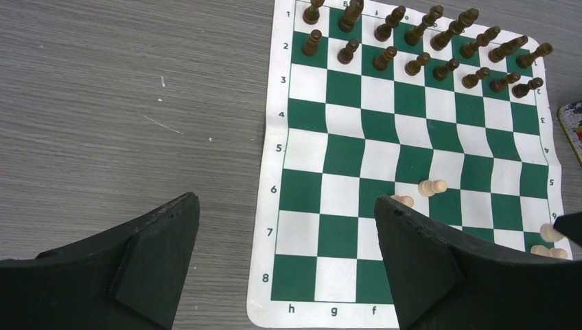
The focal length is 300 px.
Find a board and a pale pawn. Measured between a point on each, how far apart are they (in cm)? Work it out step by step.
Board: at (373, 130), depth ≈ 28.8 cm
Pale pawn: at (429, 187), depth ≈ 27.9 cm
Difference across the image ≈ 7.4 cm
Depth difference = 28.8 - 27.9 = 0.9 cm
Total distance = sqrt(difference across the image^2 + depth difference^2) = sqrt(7.4^2 + 0.9^2) = 7.5 cm
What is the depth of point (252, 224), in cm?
25.2
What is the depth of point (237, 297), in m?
0.238
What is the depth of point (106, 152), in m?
0.240
